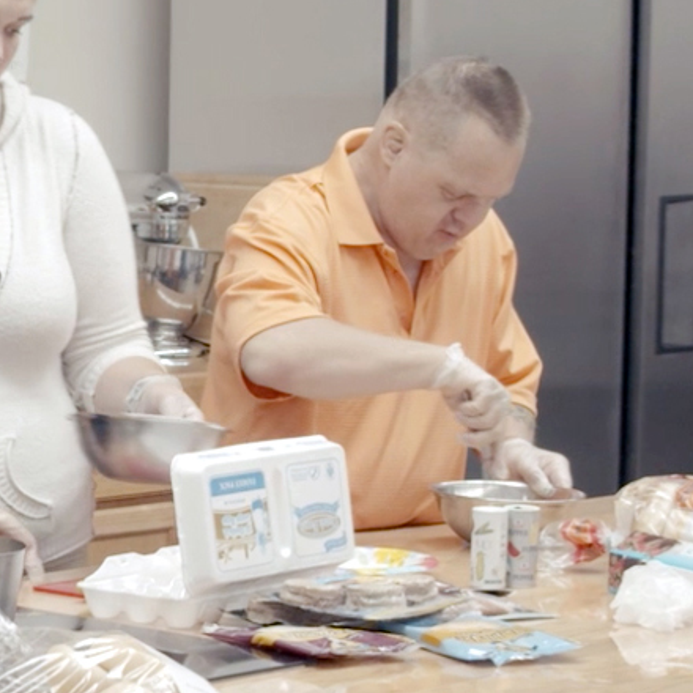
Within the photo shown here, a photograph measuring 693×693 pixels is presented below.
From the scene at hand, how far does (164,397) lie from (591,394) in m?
2.04

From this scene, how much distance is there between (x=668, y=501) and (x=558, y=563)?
159 millimetres

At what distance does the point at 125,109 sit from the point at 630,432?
1.19 metres

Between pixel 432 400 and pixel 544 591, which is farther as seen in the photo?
pixel 432 400

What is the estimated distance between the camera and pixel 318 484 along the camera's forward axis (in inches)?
84.8

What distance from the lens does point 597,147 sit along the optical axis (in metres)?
4.42

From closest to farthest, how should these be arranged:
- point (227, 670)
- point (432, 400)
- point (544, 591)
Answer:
point (227, 670) < point (544, 591) < point (432, 400)

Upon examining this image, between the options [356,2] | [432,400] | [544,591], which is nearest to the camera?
[544,591]

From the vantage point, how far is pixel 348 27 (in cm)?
417

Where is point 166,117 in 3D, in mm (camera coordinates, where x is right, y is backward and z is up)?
(-368, -4703, 468)

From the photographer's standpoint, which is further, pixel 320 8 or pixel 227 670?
pixel 320 8

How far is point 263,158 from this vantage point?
4.37m

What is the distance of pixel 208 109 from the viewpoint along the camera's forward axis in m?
4.47

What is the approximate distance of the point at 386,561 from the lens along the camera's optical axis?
2389 millimetres

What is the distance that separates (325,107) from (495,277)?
1.28 metres

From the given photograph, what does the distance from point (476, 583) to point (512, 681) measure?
366mm

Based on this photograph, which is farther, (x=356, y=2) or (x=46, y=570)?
(x=356, y=2)

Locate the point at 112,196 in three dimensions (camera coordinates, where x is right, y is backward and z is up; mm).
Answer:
(-273, -2685, 175)

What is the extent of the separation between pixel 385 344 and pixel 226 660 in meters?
0.71

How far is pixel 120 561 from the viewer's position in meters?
2.25

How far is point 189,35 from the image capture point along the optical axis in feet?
14.7

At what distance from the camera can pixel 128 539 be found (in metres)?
3.71

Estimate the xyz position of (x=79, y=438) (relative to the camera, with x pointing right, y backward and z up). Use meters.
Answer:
(-0.30, -2.59, -0.10)
